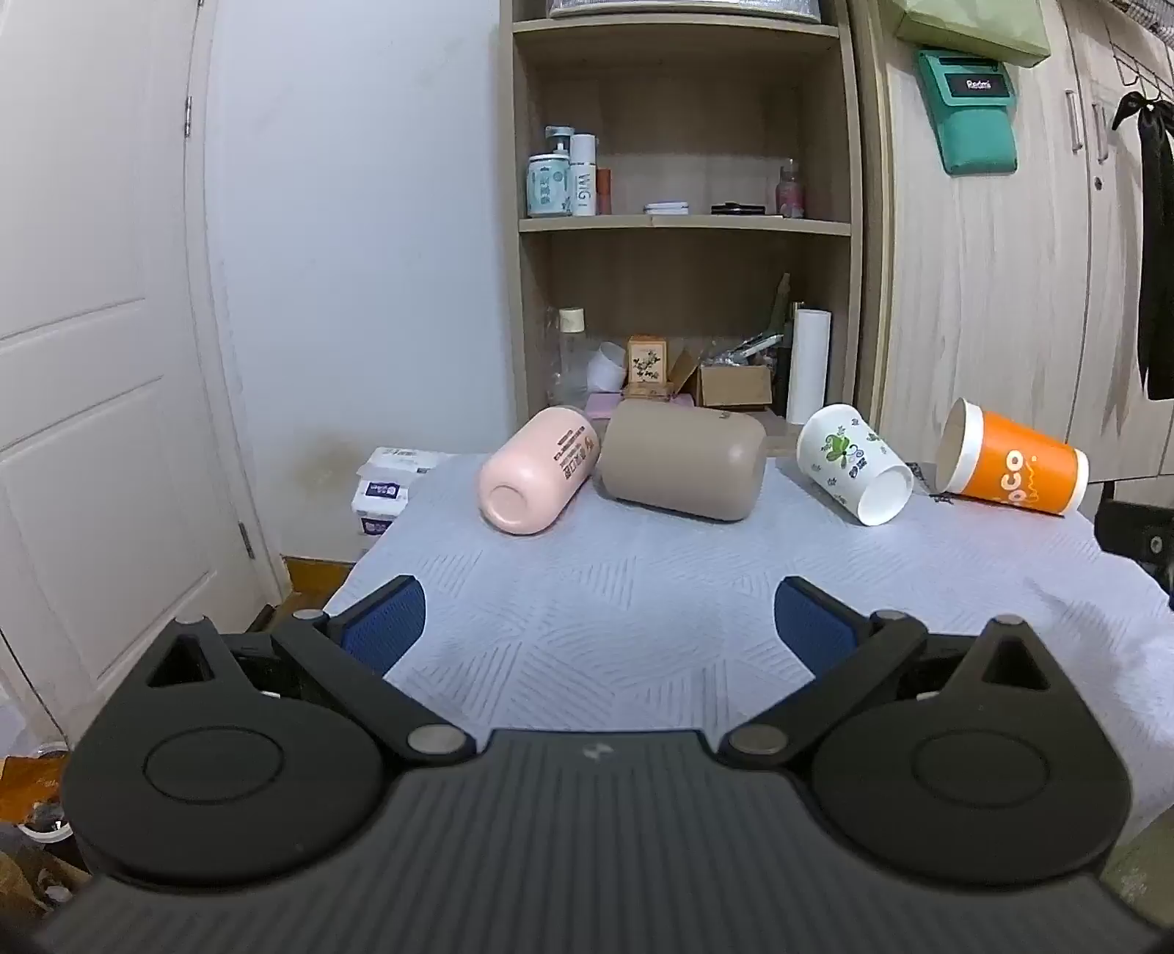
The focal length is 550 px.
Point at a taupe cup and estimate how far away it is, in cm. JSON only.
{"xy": [683, 463], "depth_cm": 36.4}
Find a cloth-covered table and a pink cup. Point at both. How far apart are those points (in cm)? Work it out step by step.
Cloth-covered table: pixel (624, 632), depth ≈ 27.4 cm
Pink cup: pixel (536, 470), depth ≈ 35.0 cm
Offset in the image plane ≈ 9.7 cm
Depth offset = 35.0 − 27.4 = 7.6 cm
Distance = √(offset in the image plane² + depth offset²) = √(9.7² + 7.6²) = 12.3 cm
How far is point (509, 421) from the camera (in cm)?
118.0
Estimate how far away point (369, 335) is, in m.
1.138
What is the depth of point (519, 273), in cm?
71.6
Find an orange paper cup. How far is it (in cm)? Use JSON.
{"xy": [1017, 467], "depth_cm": 34.0}
